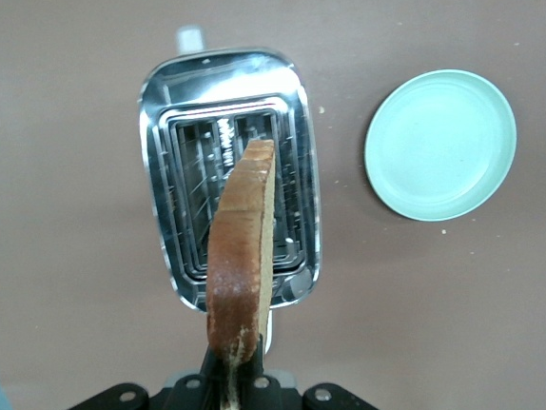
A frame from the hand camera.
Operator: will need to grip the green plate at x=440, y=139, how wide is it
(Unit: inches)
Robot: 7.8 inches
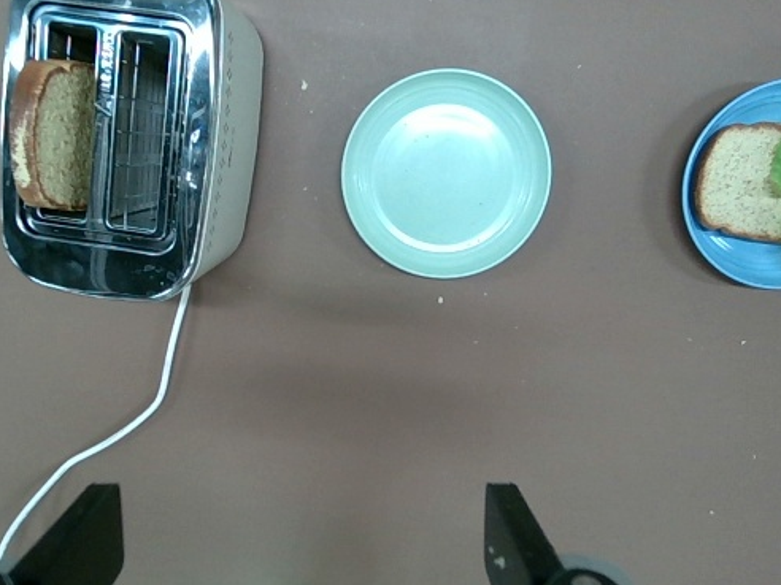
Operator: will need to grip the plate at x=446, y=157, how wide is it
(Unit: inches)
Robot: 7.8 inches
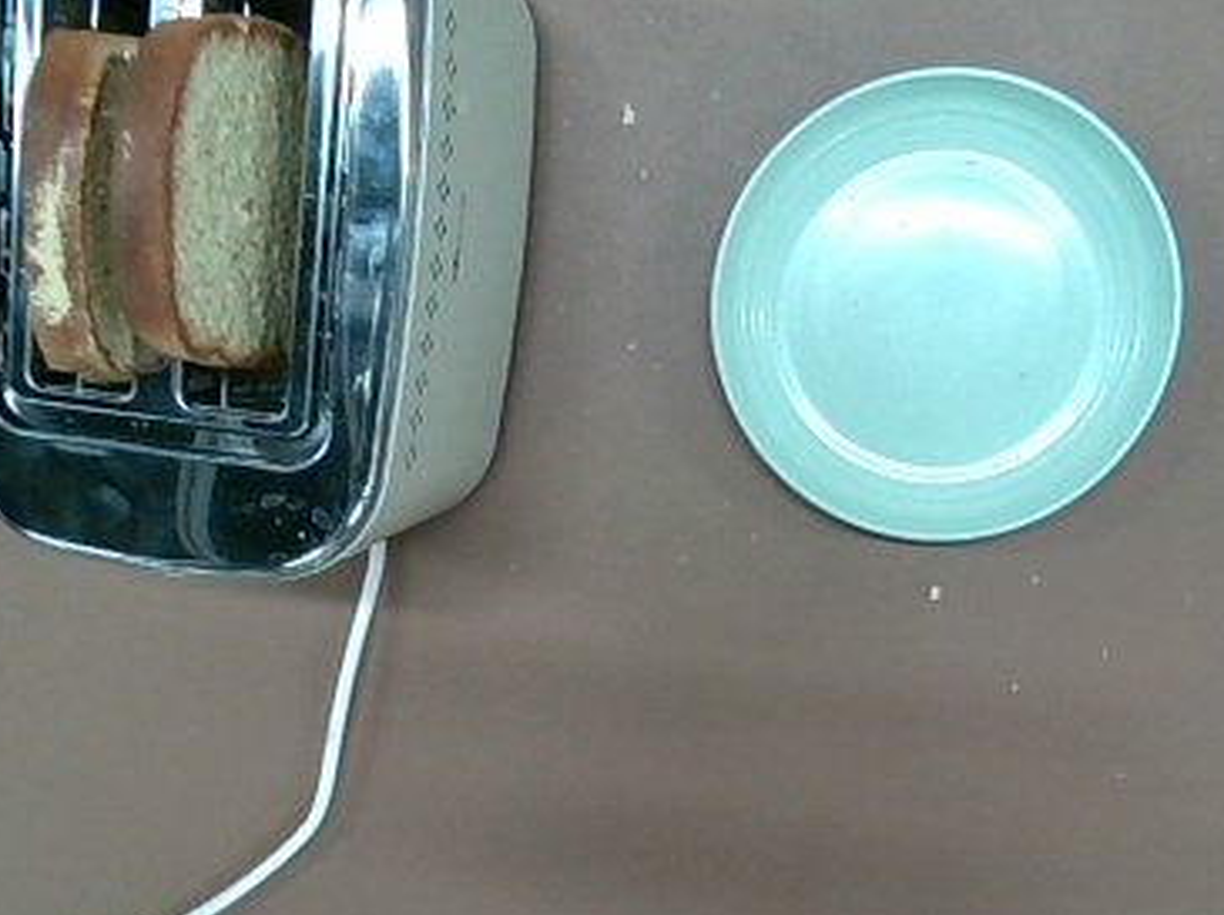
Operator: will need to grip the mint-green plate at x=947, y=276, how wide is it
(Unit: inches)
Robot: 7.8 inches
